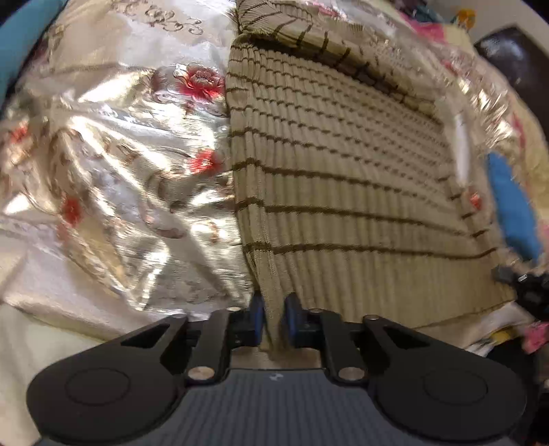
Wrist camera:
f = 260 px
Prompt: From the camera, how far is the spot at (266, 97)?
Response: Roughly 20.4 centimetres.

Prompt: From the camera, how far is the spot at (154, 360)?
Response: Roughly 6.1 centimetres.

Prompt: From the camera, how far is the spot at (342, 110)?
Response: Roughly 23.8 centimetres.

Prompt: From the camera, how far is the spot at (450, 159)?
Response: Roughly 31.9 centimetres.

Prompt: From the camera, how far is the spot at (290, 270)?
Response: Roughly 16.1 centimetres.

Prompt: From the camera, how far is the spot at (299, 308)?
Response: Roughly 11.7 centimetres.

